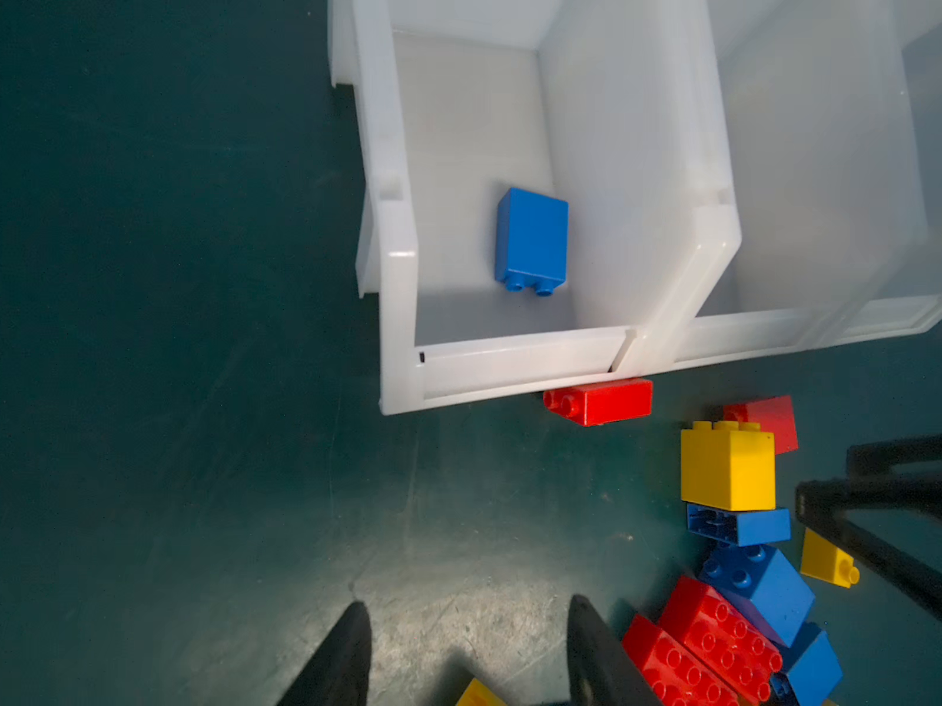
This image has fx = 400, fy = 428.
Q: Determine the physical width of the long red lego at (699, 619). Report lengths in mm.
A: 31
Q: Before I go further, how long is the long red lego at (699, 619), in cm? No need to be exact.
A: 7
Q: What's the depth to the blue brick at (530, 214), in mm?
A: 187
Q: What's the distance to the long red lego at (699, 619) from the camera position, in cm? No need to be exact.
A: 21
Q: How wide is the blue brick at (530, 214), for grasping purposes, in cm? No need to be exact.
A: 3
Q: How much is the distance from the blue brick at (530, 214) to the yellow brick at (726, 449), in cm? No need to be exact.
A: 15
